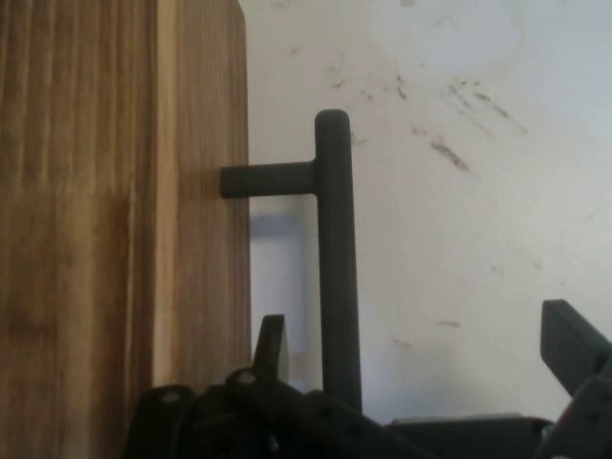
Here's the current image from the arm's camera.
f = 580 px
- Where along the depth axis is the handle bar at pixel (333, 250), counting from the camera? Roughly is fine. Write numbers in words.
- Twenty-four centimetres.
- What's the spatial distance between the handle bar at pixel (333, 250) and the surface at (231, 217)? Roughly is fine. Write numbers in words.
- Six centimetres.
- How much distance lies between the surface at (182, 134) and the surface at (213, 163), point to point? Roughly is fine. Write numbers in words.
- Four centimetres.
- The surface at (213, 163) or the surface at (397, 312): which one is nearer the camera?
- The surface at (213, 163).
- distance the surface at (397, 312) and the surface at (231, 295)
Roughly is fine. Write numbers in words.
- Nine centimetres.
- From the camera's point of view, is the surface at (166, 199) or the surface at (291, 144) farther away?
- The surface at (291, 144).
